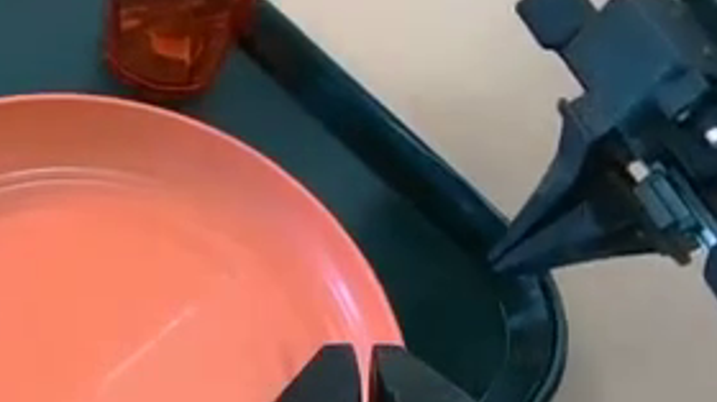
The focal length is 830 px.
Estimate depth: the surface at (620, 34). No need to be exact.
33cm
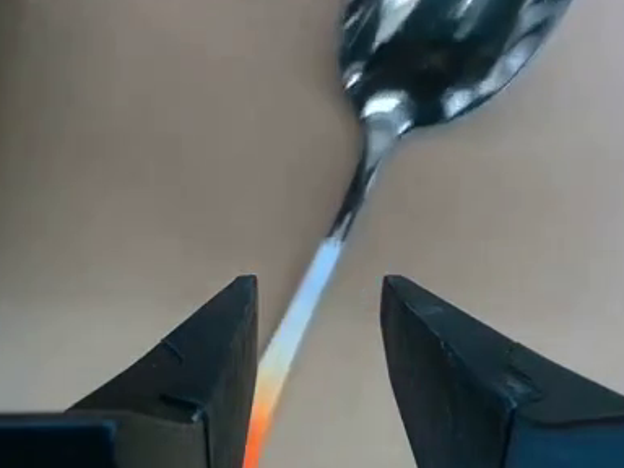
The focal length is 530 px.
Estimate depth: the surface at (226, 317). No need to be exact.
8cm
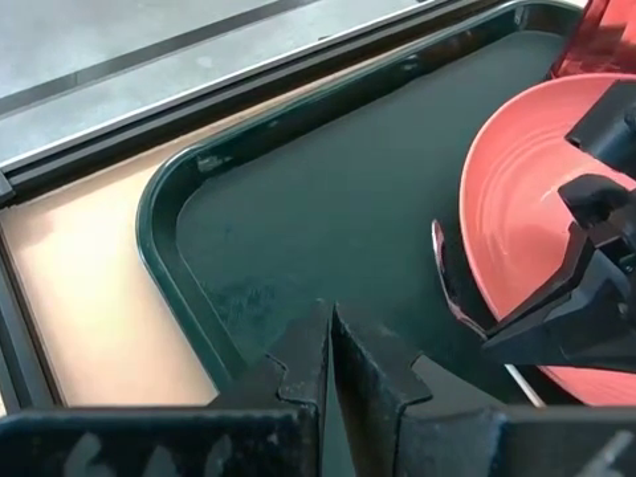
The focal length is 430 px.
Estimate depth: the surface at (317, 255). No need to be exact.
31cm
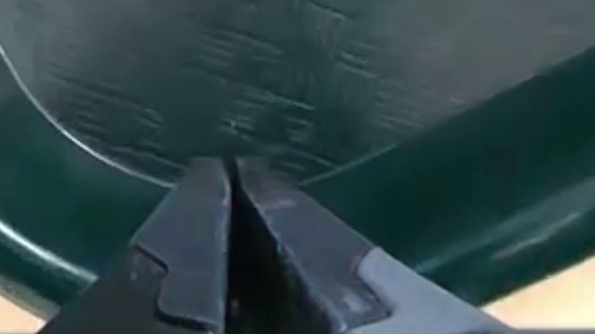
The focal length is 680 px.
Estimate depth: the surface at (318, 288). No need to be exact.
7cm
